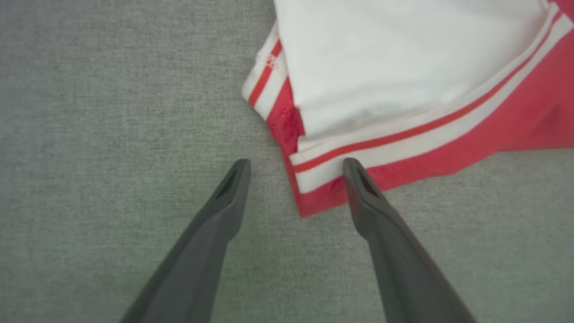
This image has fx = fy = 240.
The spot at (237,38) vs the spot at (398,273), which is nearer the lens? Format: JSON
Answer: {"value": "spot at (398,273)"}
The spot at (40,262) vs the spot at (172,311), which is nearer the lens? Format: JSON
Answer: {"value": "spot at (172,311)"}
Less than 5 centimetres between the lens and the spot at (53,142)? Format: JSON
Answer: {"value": false}
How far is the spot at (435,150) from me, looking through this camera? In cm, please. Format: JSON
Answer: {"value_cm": 11.2}
